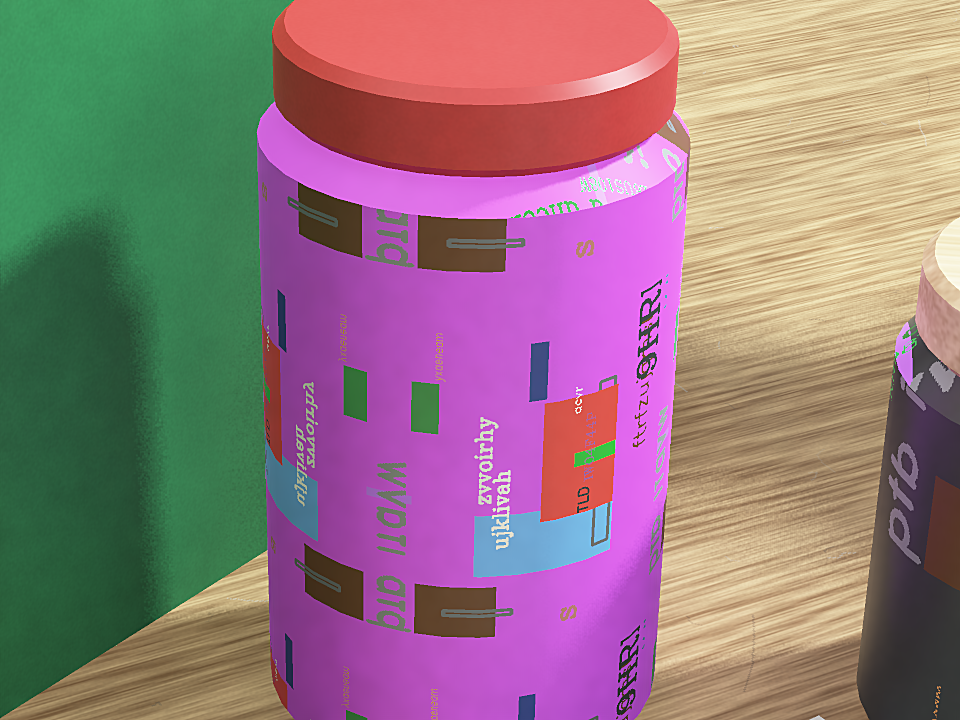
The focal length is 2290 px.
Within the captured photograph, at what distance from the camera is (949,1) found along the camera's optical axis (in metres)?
0.826

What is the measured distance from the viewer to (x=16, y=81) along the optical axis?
390 mm

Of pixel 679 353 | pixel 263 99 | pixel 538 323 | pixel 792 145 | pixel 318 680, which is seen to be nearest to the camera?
pixel 538 323

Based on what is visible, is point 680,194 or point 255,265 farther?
point 255,265

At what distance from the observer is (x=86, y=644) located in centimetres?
45.0

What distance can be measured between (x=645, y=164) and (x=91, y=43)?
102mm

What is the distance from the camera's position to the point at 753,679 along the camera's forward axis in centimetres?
45.2

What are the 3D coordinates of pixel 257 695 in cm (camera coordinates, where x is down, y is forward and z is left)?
(6.5, 44.4, 4.3)

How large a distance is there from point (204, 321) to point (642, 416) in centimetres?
10.0

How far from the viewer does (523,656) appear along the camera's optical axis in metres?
0.402

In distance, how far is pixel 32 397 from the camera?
0.416 metres

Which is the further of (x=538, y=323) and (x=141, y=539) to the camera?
(x=141, y=539)

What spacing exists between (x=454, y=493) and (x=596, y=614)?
0.130ft

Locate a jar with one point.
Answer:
(469, 354)

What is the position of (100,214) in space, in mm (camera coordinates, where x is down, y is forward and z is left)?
(-26, 417, 69)

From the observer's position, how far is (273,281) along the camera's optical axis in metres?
0.390

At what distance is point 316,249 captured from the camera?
375 mm

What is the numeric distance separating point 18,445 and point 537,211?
0.376 ft
